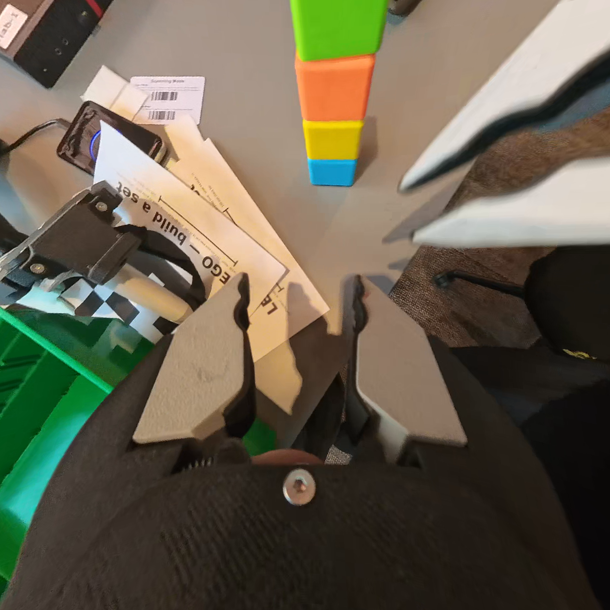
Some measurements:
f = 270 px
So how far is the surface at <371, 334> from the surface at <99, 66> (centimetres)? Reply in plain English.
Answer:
I'd say 42.6 cm.
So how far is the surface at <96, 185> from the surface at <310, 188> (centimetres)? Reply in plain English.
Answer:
I'd say 17.5 cm.
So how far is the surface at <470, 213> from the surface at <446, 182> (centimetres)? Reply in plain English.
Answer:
I'd say 18.8 cm.
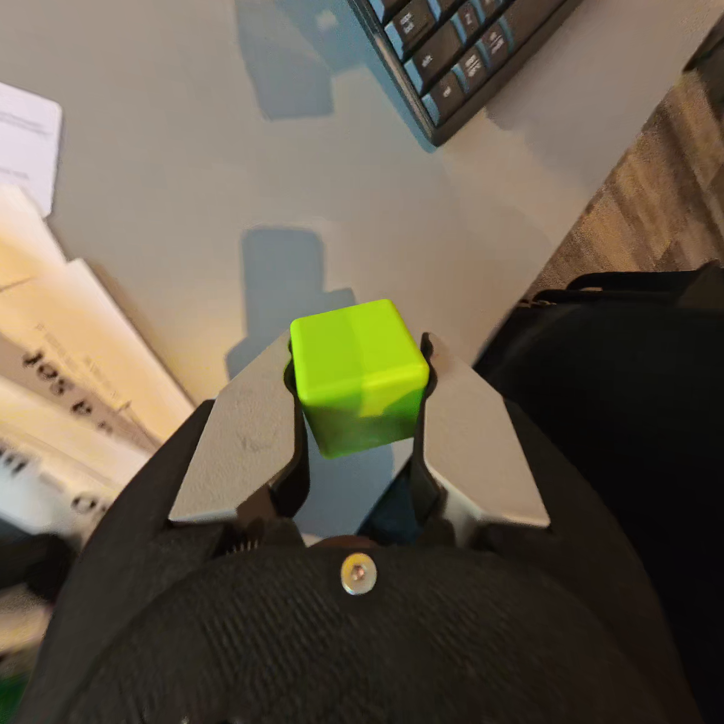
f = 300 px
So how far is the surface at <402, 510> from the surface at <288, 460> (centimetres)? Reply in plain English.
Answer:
I'd say 20.2 cm.
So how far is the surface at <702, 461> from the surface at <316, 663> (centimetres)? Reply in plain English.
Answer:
I'd say 22.7 cm.
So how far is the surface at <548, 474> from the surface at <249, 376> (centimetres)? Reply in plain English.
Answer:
I'd say 8.9 cm.
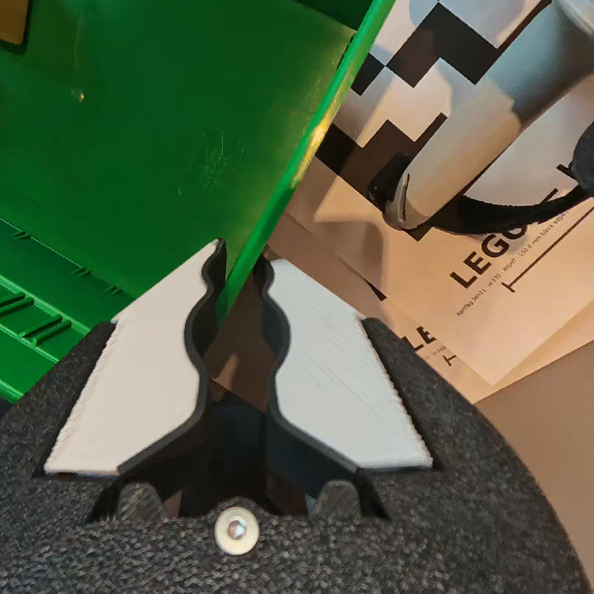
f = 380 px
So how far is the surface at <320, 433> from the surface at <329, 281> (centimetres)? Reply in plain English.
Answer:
I'd say 15.9 cm.
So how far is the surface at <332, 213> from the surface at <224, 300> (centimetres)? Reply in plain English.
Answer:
I'd say 11.1 cm.
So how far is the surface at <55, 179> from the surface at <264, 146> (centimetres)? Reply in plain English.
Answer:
I'd say 12.8 cm.
